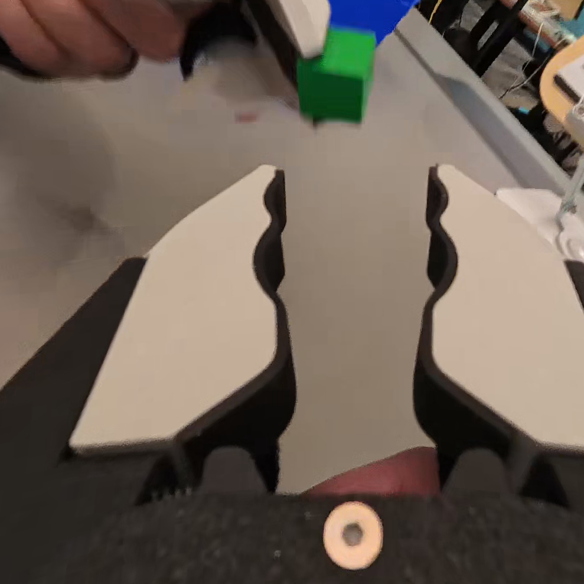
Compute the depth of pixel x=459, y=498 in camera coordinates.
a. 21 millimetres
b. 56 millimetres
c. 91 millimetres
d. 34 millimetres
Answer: b.
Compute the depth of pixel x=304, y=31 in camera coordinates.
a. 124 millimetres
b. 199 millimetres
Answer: a.
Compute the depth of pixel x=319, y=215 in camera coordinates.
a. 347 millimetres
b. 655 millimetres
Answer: a.
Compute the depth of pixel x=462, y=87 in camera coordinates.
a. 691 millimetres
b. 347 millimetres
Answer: a.
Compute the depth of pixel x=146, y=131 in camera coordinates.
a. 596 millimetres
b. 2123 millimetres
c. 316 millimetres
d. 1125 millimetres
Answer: c.
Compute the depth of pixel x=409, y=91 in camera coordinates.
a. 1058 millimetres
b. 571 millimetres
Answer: b.
